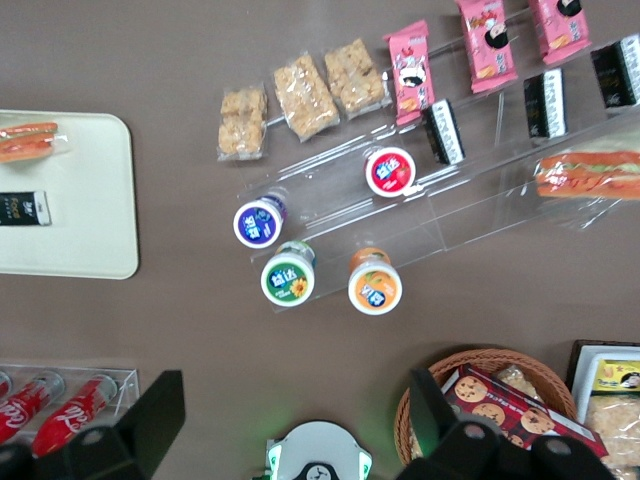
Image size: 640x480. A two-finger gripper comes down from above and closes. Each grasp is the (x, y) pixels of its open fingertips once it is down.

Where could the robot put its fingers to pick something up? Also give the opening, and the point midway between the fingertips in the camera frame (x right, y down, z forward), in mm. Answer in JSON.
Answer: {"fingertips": [[339, 288], [406, 271]], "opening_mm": 76, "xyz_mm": [52, 43, 424]}

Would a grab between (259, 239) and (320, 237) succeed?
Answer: No

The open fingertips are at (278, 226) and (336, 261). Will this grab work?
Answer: No

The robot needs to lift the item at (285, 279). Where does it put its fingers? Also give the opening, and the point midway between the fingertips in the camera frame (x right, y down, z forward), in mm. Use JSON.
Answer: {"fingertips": [[259, 259], [322, 286]], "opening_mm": 76, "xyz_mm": [-37, 36, 424]}

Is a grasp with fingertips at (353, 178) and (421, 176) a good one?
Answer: Yes

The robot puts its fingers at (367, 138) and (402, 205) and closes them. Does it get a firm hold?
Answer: Yes

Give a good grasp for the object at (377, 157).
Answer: [[377, 201], [398, 140]]

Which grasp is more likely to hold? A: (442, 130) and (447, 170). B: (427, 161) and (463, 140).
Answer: B

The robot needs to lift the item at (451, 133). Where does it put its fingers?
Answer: [[421, 141], [460, 127]]

